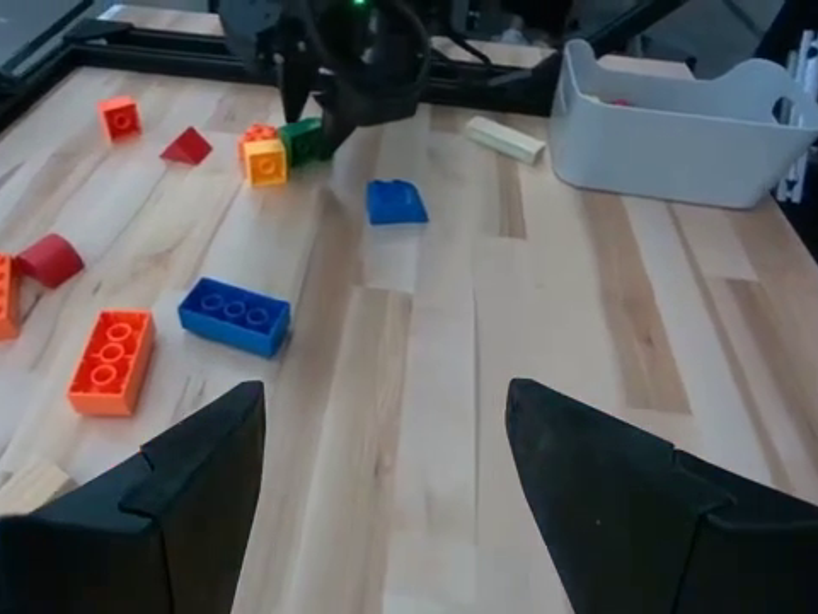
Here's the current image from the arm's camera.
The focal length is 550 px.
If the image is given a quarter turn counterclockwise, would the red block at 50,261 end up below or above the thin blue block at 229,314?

below

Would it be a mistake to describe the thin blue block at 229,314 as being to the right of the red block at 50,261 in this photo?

no

